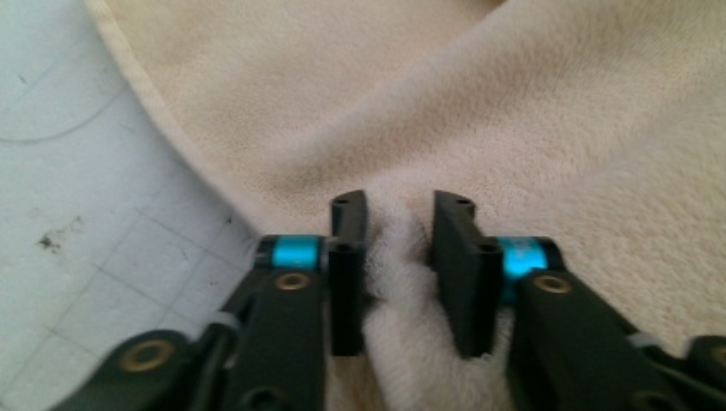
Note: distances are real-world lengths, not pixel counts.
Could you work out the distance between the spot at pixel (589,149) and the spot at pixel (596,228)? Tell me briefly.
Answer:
Looks like 3.1 centimeters.
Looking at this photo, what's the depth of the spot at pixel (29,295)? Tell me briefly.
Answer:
I'd say 10.6 centimeters.
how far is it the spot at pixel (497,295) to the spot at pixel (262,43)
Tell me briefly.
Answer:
Around 10.5 centimeters.
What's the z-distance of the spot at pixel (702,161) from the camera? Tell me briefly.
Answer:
The camera is 10.9 centimeters from the spot at pixel (702,161).
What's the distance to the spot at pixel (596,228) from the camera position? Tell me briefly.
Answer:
It's 9.9 centimeters away.
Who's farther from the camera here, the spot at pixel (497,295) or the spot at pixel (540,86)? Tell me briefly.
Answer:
I'd go with the spot at pixel (540,86).
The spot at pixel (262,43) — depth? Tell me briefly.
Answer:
Close to 12.2 centimeters.
